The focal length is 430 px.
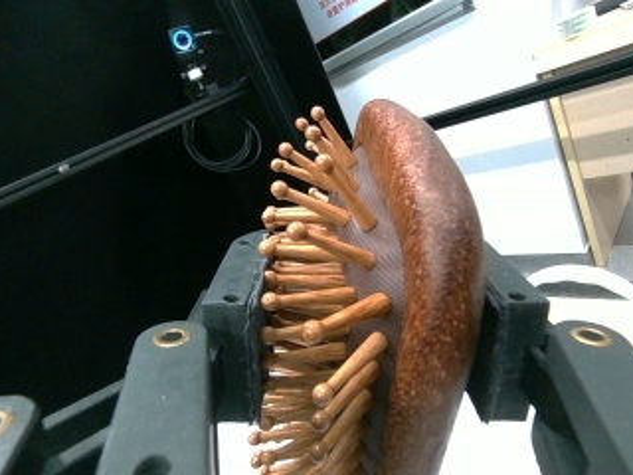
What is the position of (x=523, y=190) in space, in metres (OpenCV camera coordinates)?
(0.679, -0.153, 1.402)

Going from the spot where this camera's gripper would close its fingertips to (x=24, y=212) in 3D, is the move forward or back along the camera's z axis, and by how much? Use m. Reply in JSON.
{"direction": "forward", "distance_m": 0.964}

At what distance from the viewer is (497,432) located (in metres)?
0.35

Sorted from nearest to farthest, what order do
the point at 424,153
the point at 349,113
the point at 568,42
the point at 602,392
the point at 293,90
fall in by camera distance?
1. the point at 602,392
2. the point at 424,153
3. the point at 568,42
4. the point at 293,90
5. the point at 349,113

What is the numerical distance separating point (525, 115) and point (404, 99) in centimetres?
39.4

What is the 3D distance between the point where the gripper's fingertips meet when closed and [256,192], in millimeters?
1455

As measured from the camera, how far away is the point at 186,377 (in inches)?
2.54

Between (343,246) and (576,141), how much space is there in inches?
55.74

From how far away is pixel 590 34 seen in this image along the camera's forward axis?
106.3 cm

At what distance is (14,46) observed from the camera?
1085mm

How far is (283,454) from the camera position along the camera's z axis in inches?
3.59

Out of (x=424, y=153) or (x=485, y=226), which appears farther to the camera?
(x=485, y=226)

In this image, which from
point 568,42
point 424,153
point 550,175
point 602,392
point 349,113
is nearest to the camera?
point 602,392

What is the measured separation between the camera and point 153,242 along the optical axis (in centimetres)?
131.7

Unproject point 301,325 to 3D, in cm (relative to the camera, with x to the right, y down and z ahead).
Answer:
(-0.3, 1.8, 8.7)

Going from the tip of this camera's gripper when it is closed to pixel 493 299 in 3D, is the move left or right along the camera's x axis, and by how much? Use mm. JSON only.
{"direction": "right", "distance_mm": 24}

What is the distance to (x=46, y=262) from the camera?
111.7cm

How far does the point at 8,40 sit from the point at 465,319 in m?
1.38

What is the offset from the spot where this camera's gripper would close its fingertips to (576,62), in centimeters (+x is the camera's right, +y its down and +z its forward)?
(65.2, -45.1, 96.7)

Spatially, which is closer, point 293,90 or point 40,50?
point 40,50

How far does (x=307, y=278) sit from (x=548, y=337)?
48mm

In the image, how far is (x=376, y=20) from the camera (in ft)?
4.57

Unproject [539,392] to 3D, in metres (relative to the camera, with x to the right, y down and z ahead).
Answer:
(0.040, 0.028, 0.076)

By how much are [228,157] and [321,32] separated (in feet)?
1.83

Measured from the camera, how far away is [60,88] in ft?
3.77

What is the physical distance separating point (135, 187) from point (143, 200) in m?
0.05
